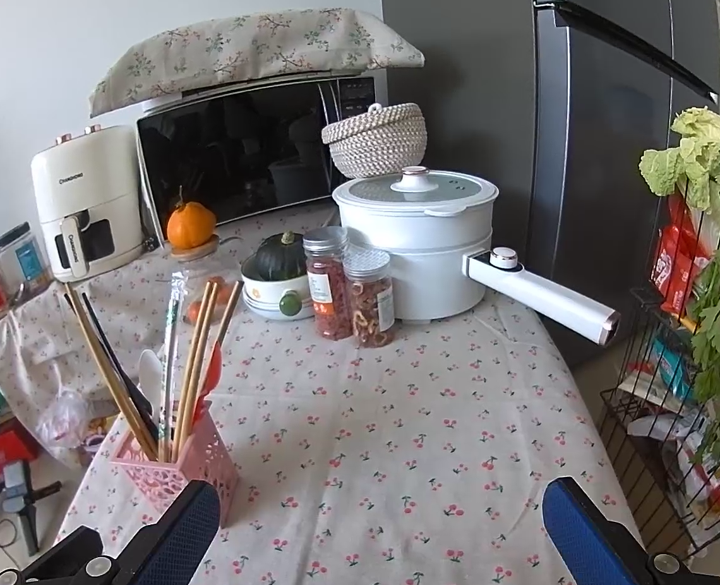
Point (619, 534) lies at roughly 0.062 meters from the camera.
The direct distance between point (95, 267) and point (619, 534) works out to 0.846 meters.
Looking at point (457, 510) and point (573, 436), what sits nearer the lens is point (457, 510).
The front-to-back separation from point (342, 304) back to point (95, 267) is 0.136 meters.
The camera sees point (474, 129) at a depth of 0.734 meters.
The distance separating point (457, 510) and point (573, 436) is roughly 0.154 meters.
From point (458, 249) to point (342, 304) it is 0.168 meters.
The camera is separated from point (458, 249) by 0.490 meters.
